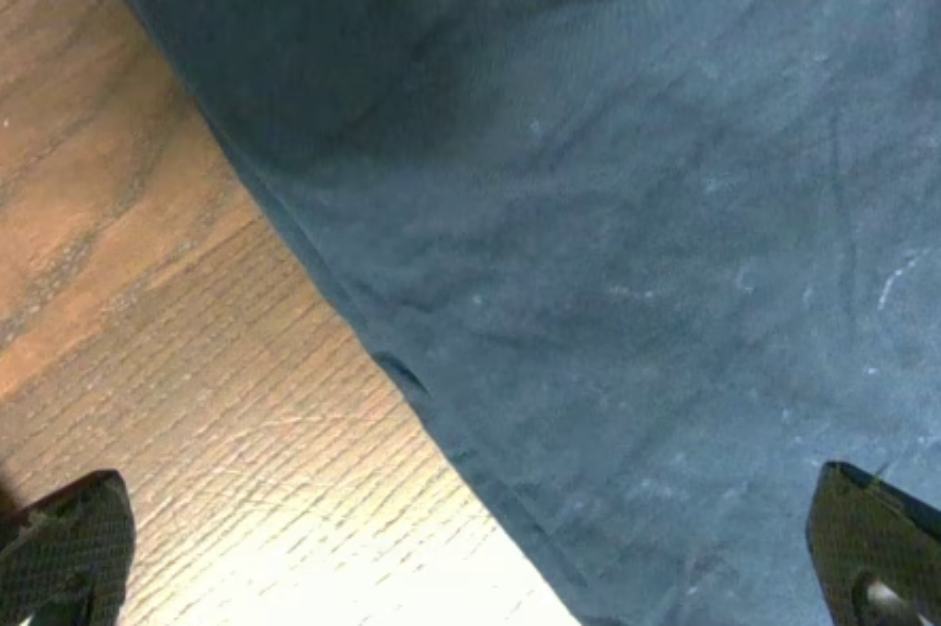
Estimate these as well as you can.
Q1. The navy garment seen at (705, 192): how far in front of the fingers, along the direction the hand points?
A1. approximately 13.1 centimeters

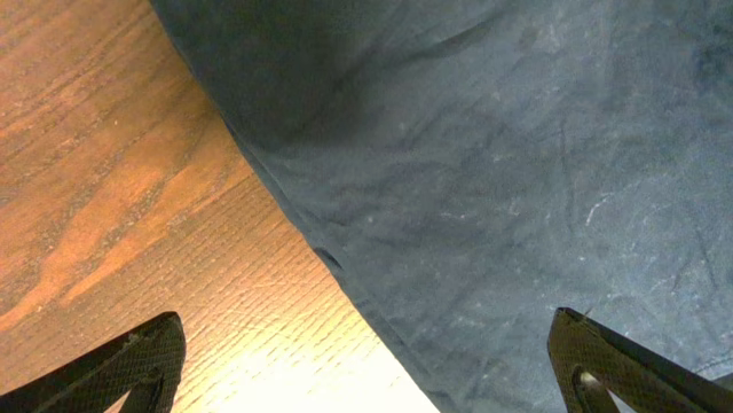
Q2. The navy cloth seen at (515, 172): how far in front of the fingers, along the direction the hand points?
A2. approximately 13.0 centimeters

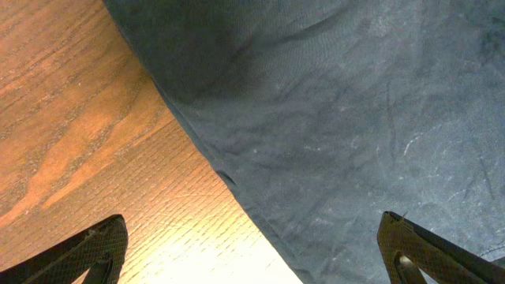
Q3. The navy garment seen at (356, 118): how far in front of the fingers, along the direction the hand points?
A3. approximately 13.0 centimeters

